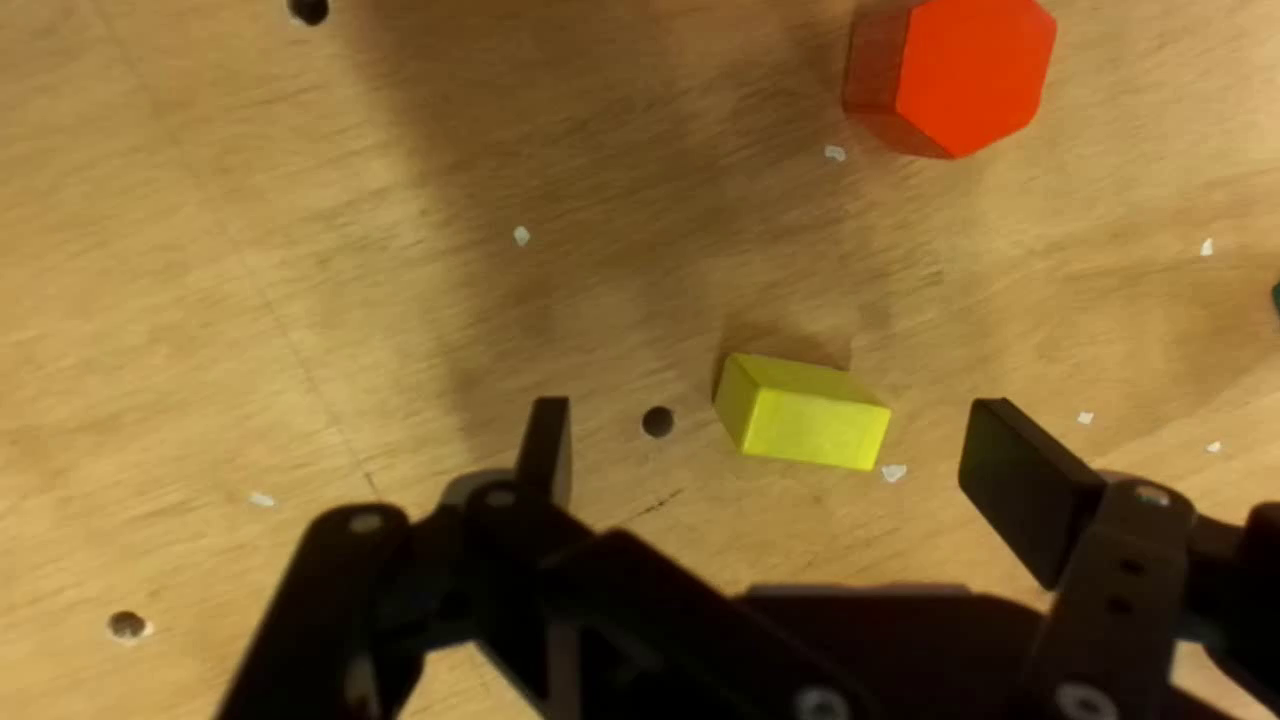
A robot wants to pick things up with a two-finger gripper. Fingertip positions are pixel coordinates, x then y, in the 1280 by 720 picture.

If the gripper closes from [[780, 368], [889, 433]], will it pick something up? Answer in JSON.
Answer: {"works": false, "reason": "finger_hits_object"}

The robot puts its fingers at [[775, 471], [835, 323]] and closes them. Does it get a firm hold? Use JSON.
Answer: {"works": true}

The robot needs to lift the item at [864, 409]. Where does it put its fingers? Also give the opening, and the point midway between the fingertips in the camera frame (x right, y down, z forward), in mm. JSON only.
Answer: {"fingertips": [[768, 461], [805, 326]], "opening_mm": 40, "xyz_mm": [40, 9, 204]}

